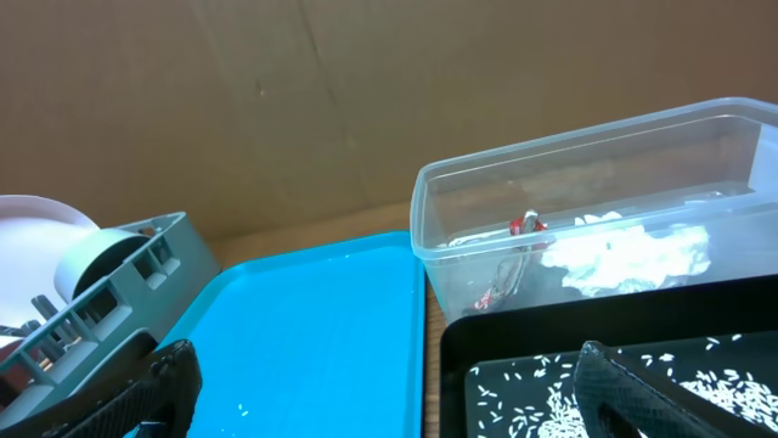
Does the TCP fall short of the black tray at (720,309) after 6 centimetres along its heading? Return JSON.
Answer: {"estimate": true}
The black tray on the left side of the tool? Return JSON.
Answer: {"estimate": false}
